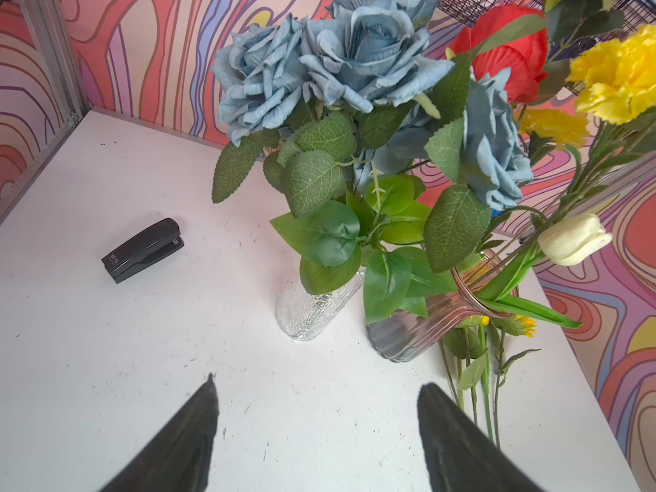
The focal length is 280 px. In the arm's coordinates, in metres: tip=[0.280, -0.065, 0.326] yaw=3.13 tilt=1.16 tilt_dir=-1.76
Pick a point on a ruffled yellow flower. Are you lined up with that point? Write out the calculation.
Ruffled yellow flower: pixel (554, 124)
Where the gripper would land, going straight down: (214, 447)
Gap right in the picture ≈ 0.230 m
Gap up in the picture ≈ 0.233 m
Picture right, in the arm's axes = (cos(yaw), sin(yaw)) = (cos(3.13), sin(3.13)) = (-1.000, 0.012)
Picture up, in the arm's axes = (-sin(yaw), cos(yaw)) = (-0.012, -1.000)
Move = gap right × picture right + gap up × picture up = 0.230 × (-1.000, 0.012) + 0.233 × (-0.012, -1.000) = (-0.233, -0.230) m
Target = tip + move = (0.280, -0.065) + (-0.233, -0.230) = (0.047, -0.295) m
Length of the move = √((-0.233)² + (-0.230)²) = 0.327 m
Lined up (within 0.02 m)? 0.327 ≥ 0.02, so no
